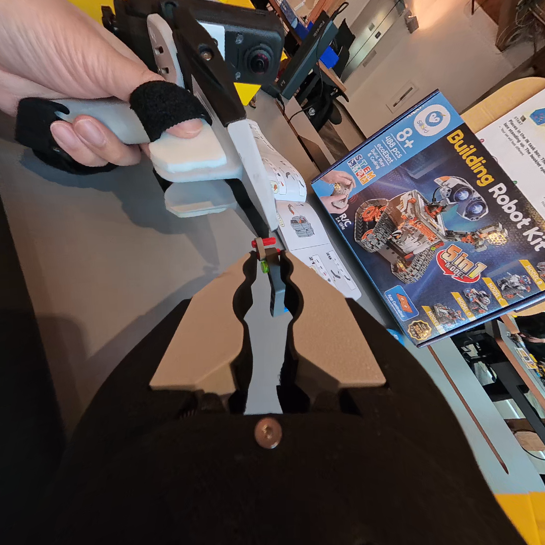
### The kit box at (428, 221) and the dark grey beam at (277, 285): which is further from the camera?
The kit box

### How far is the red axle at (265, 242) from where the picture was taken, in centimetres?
Approx. 14.9 cm

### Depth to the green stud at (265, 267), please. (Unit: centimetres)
Approx. 14.9 cm

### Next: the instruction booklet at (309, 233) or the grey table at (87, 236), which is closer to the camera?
The grey table

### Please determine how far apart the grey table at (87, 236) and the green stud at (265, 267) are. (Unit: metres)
Approx. 0.124 m

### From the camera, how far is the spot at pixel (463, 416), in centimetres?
Approx. 39.9 cm

